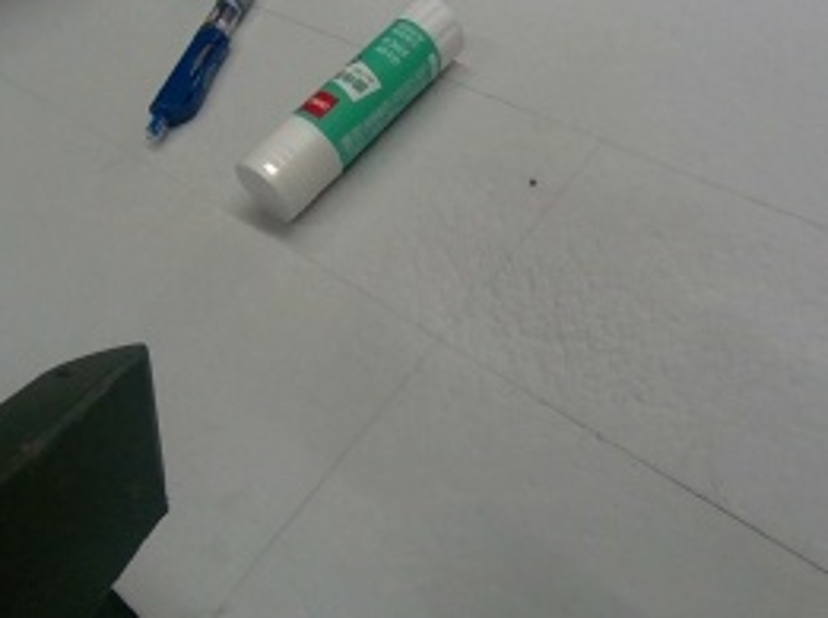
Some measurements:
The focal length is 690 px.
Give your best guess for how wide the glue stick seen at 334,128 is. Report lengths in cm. 2.4 cm.
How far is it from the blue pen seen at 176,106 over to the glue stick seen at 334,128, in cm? 8.4 cm.
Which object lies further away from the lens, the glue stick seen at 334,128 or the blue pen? The blue pen.
